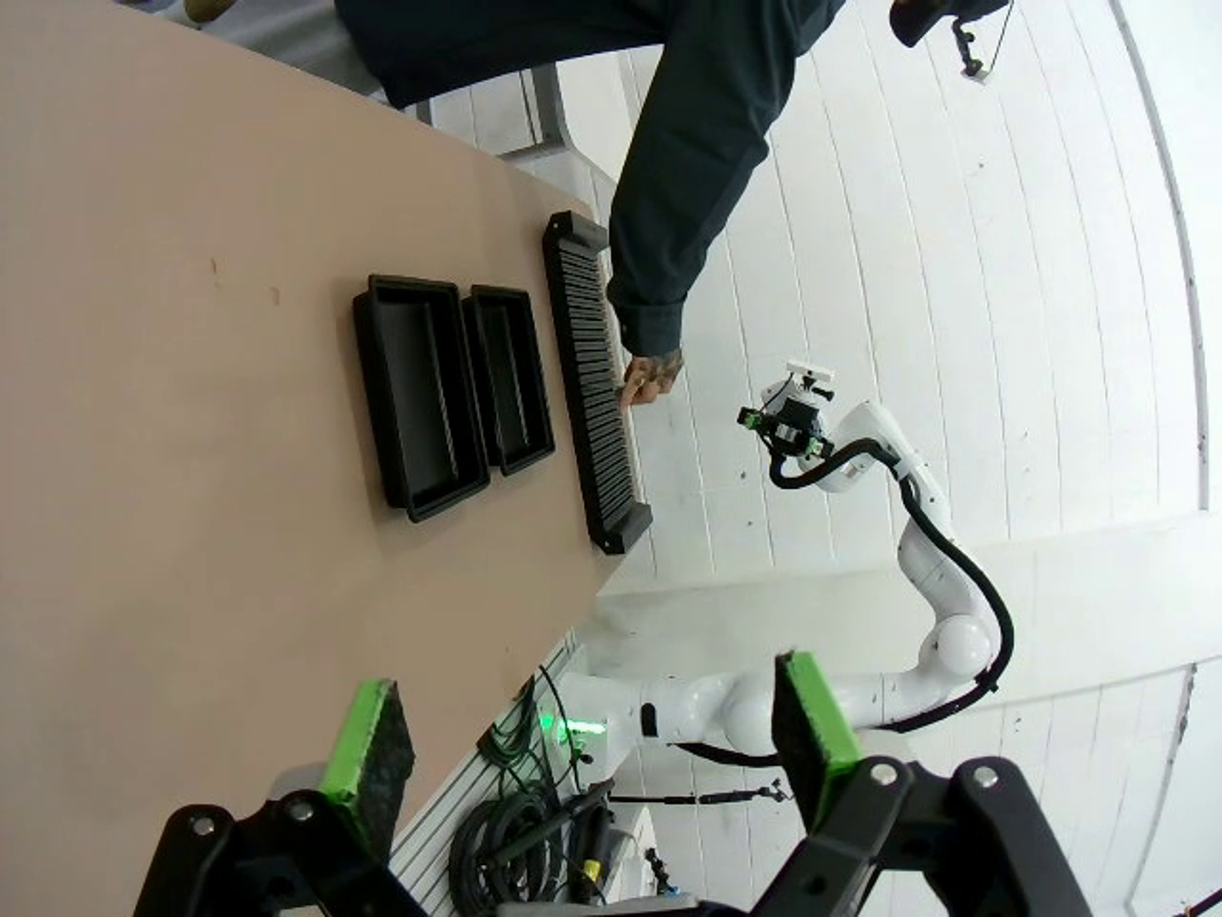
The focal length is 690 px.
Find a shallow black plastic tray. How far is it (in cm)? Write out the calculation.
Location: (409, 319)
Opposite edges: (401, 277), (440, 510)
Size in the image = sqrt((440 - 401)**2 + (510 - 277)**2) = 236 px
Actual size ~ 19.2 cm
Depth = focal length * actual size / size in the image = 690 * 19.2 / 236 = 56.1 cm
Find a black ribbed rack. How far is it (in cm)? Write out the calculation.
Location: (617, 520)
Opposite edges: (570, 213), (623, 553)
Size in the image = sqrt((623 - 570)**2 + (553 - 213)**2) = 344 px
Actual size ~ 47.7 cm
Depth = focal length * actual size / size in the image = 690 * 47.7 / 344 = 95.7 cm
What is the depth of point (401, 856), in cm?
67.9
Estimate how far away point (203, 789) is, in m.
0.31
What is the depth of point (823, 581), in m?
2.02
